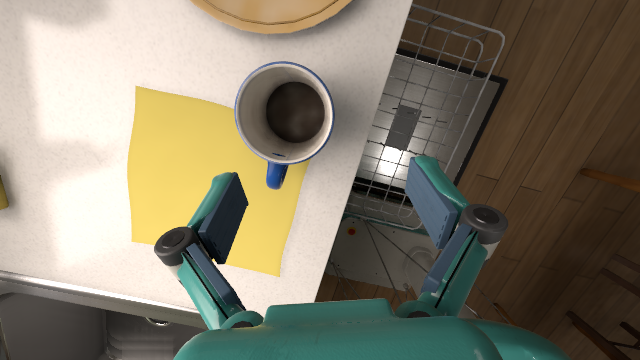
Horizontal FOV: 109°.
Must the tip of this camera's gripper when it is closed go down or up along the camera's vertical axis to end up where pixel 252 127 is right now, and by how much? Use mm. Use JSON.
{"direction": "up", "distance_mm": 49}

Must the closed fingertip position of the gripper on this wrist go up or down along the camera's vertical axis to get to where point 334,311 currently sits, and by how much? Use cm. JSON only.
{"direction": "down", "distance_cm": 3.2}

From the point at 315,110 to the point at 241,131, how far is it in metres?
0.107

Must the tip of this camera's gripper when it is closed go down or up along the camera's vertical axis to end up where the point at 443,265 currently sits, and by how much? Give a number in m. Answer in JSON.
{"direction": "down", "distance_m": 0.027}

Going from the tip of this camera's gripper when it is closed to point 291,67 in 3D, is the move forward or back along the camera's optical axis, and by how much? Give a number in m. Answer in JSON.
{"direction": "forward", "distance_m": 0.037}

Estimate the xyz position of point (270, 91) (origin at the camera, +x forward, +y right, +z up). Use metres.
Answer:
(0.250, -0.054, 0.096)

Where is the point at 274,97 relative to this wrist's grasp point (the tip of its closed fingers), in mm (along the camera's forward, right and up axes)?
(126, -54, 94)

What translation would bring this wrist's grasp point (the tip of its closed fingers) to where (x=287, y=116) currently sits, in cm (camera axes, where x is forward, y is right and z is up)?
(13.2, -4.0, 7.4)

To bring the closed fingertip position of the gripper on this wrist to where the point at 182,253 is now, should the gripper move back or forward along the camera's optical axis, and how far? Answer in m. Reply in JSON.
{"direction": "back", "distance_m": 0.048}

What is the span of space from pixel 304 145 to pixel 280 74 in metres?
0.075

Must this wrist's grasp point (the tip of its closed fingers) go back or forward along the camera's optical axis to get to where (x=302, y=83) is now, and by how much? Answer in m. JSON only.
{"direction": "forward", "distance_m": 0.121}

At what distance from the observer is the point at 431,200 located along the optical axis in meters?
0.105

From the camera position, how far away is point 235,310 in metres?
0.076

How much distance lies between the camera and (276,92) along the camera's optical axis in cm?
26.1

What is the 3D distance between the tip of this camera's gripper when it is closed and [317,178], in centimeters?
16.5

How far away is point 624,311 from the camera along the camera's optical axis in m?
1.547

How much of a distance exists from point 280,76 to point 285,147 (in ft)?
0.226

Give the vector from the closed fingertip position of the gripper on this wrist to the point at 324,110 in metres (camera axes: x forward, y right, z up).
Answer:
(0.130, 0.003, 0.081)

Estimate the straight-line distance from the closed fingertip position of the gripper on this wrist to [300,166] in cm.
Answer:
16.2

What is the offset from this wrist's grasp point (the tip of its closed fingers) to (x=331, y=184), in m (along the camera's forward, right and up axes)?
(0.167, 0.013, -0.006)
